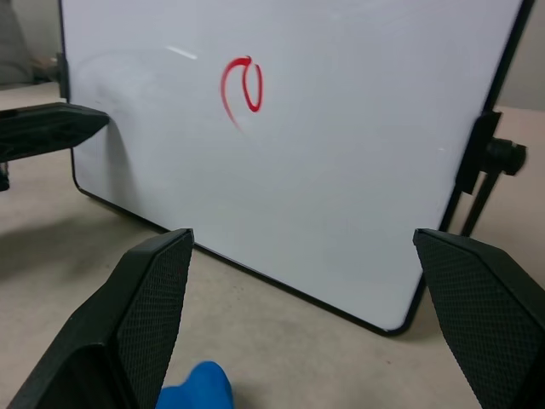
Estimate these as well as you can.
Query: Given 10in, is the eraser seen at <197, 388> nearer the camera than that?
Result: Yes
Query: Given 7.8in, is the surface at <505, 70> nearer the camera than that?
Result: Yes
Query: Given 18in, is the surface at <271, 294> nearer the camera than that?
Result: Yes
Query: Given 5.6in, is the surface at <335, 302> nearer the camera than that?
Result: No
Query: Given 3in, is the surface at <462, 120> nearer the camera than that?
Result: No
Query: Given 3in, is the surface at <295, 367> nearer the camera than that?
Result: No
